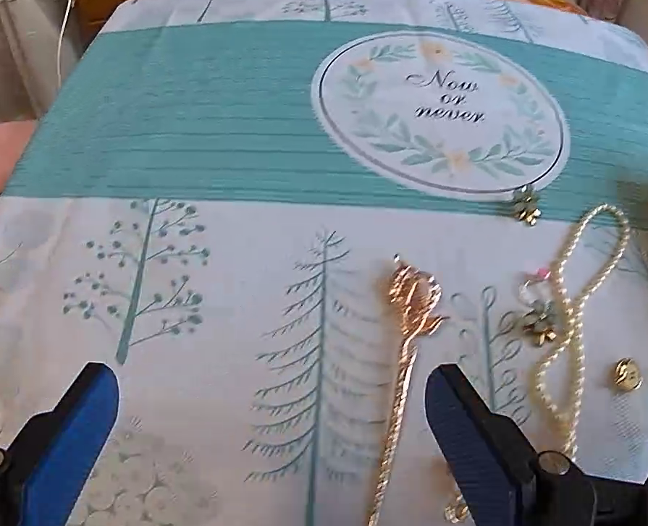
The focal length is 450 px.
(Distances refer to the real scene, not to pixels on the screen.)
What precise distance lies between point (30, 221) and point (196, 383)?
16.8cm

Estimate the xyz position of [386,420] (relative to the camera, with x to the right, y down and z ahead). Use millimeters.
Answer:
(30, 71, 193)

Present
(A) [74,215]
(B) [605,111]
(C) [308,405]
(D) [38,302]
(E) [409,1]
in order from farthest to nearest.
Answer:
1. (E) [409,1]
2. (B) [605,111]
3. (A) [74,215]
4. (D) [38,302]
5. (C) [308,405]

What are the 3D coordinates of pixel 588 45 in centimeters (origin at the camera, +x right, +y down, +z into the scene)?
(30.4, -23.4, 38.9)

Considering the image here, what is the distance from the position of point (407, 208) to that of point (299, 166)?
0.073m

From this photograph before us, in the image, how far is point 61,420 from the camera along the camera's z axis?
8.0 cm

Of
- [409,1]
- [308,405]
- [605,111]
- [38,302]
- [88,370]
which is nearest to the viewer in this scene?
[88,370]

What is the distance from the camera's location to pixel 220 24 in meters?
0.378

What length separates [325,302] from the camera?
0.225 meters

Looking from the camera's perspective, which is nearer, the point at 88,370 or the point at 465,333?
the point at 88,370

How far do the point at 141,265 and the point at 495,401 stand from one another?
200 millimetres

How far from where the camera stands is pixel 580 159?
11.32 inches

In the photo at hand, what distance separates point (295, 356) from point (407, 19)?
34.6 cm

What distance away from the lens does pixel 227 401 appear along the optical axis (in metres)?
0.196

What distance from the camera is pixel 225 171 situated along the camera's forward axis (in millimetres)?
272

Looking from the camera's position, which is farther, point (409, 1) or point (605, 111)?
point (409, 1)

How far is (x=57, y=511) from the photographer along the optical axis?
6.7cm

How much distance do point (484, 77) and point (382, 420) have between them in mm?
288

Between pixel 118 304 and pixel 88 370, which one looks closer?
pixel 88 370

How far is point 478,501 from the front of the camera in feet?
0.267

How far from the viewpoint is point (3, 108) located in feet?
3.426

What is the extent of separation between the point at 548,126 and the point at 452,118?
0.082 metres

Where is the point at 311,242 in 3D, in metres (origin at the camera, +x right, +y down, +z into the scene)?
(-0.007, -0.011, 0.244)
